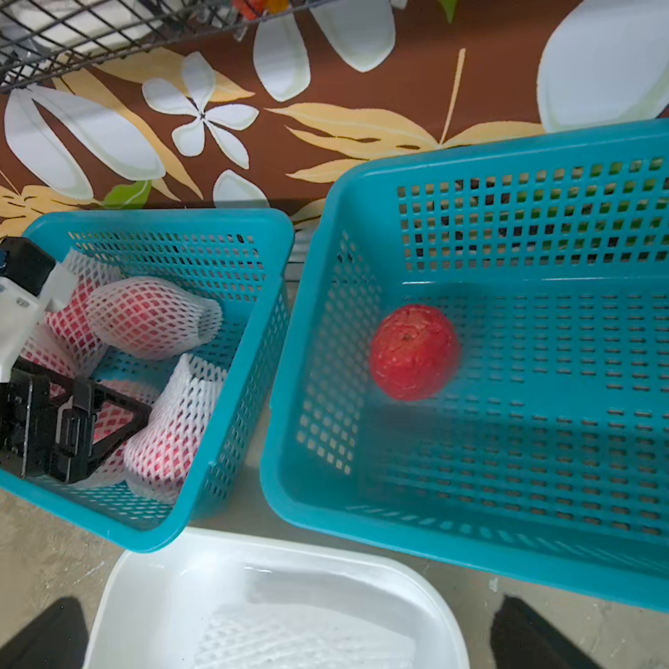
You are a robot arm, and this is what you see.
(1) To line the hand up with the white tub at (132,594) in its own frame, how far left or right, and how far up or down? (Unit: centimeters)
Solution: left: 12, down: 19
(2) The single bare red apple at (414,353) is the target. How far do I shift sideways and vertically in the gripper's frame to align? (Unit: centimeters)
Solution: right: 9, down: 3
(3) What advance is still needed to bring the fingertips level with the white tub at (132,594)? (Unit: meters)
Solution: 0.16
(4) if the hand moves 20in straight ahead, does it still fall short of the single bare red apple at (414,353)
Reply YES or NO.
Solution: NO
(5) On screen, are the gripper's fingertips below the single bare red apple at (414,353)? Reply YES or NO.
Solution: YES
